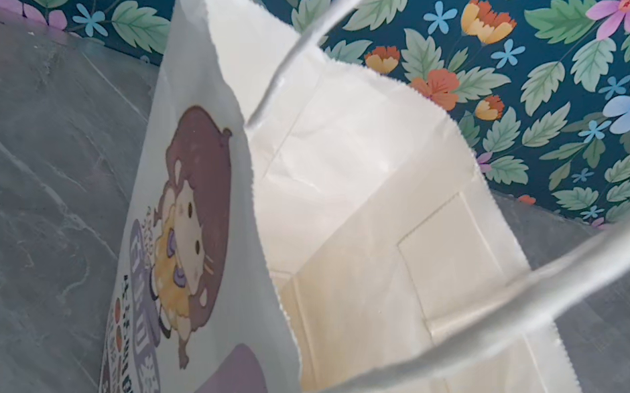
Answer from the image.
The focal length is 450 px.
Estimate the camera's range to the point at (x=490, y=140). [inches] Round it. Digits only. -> 25
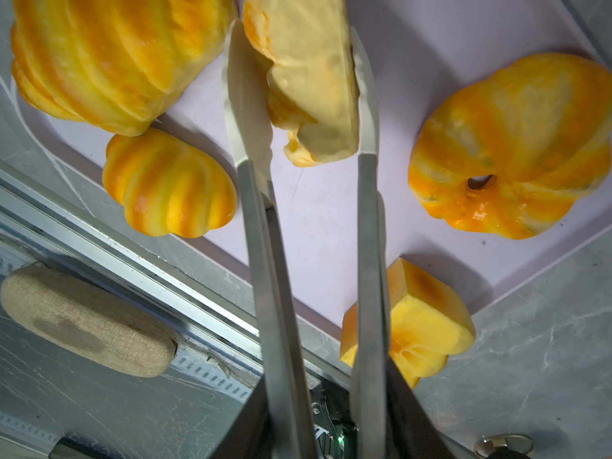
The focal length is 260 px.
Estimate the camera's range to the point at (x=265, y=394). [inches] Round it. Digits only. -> 3
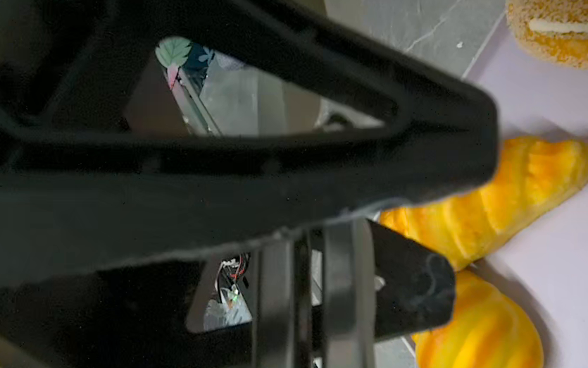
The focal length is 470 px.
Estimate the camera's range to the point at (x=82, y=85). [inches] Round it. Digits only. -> 3
